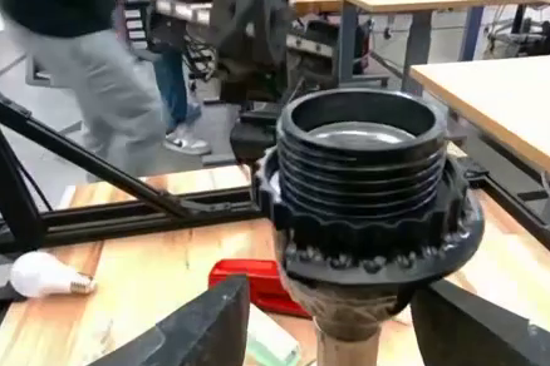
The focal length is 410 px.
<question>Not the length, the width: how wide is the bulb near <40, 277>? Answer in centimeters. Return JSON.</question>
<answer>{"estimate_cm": 4.5}</answer>
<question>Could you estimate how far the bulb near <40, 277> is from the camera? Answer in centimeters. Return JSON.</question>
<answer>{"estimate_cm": 48.7}</answer>
